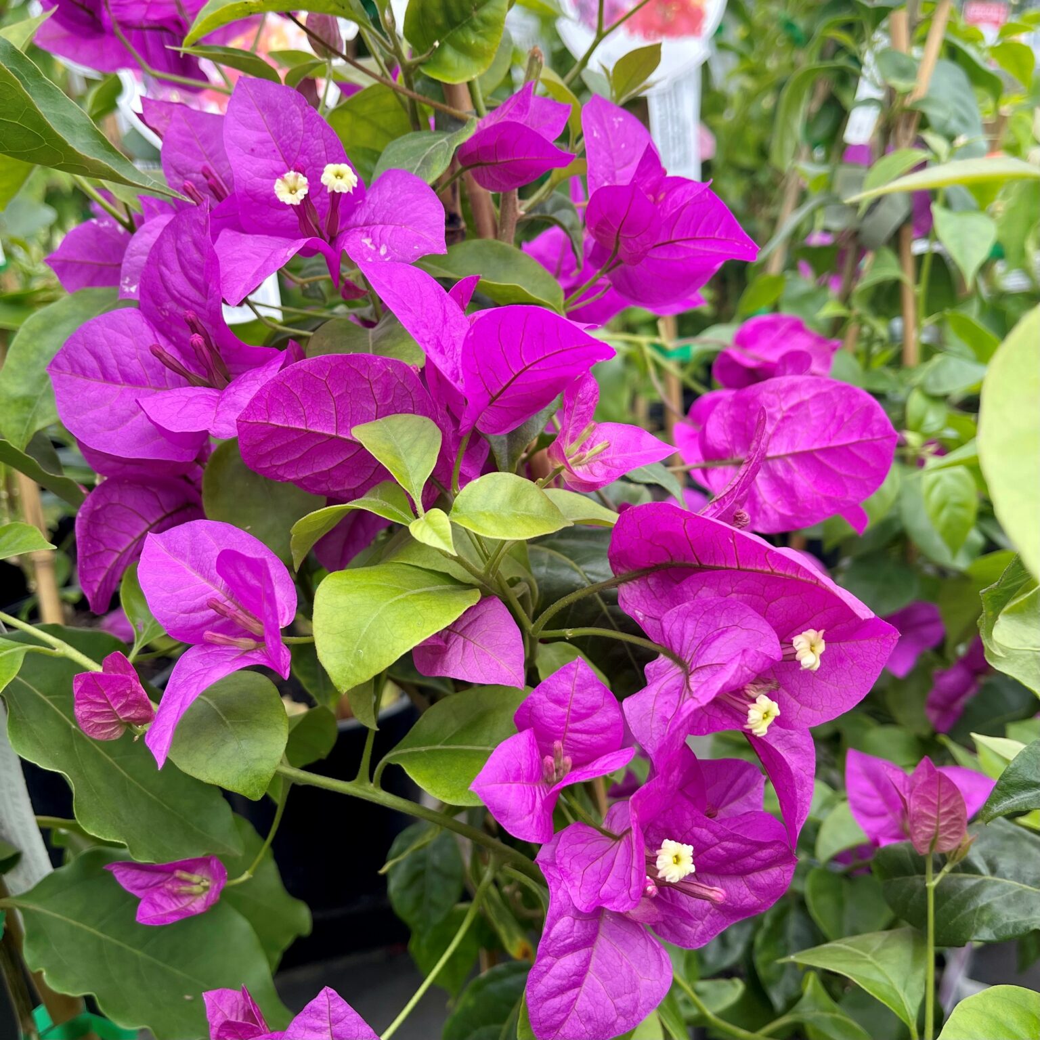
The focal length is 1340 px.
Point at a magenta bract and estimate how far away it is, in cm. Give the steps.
Position in the image: (172, 887)
Endpoints: (126, 890), (224, 884)
Apparent size = √((224 − 126)² + (890 − 884)²) = 98 px
Real size ≈ 3.4 cm
Distance from the camera = focal length × real size ÷ apparent size = 1340 × 3.4 ÷ 98 = 46.5 cm
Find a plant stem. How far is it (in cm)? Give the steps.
Position in the image: (414, 811)
Endpoints: (279, 766), (541, 876)
Apparent size = √((541 − 279)² + (876 − 766)²) = 284 px
Real size ≈ 9.3 cm
Distance from the camera = focal length × real size ÷ apparent size = 1340 × 9.3 ÷ 284 = 43.9 cm
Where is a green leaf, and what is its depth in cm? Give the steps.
Position in the image: (380, 616)
Endpoints: (316, 645), (460, 582)
Apparent size = √((460 − 316)² + (645 − 582)²) = 157 px
Real size ≈ 4.5 cm
Distance from the camera = focal length × real size ÷ apparent size = 1340 × 4.5 ÷ 157 = 38.4 cm
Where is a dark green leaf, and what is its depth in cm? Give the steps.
Position in the image: (498, 273)
Endpoints: (423, 257), (562, 292)
Apparent size = √((562 − 423)² + (292 − 257)²) = 143 px
Real size ≈ 5.0 cm
Distance from the camera = focal length × real size ÷ apparent size = 1340 × 5.0 ÷ 143 = 46.9 cm
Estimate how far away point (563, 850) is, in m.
0.405
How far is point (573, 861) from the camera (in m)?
0.402
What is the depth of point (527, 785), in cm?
40.2
